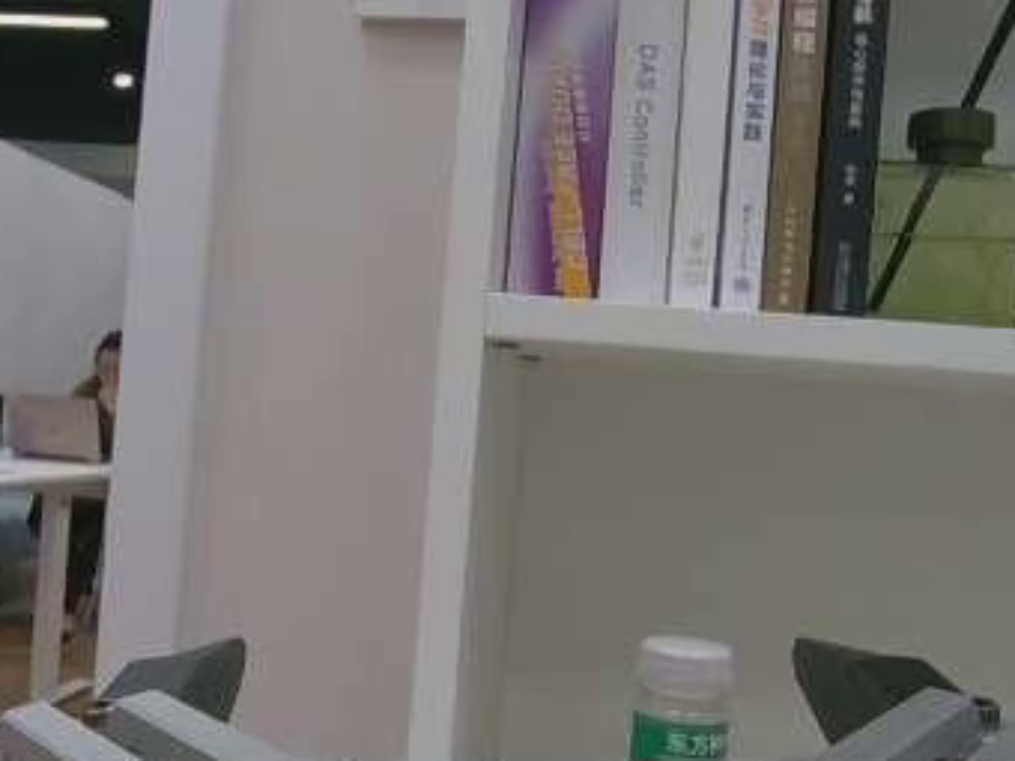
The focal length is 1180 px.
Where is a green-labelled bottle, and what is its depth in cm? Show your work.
Pixel: (682, 699)
Edge pixels: (636, 698), (728, 702)
Span in pixels = √((728 − 636)² + (702 − 698)²) = 92 px
True span ≈ 3.8 cm
Depth = focal length × true span ÷ span in pixels = 1180 × 3.8 ÷ 92 = 48.7 cm
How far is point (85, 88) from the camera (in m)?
6.08
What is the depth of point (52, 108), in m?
6.11
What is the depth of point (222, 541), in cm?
75.4
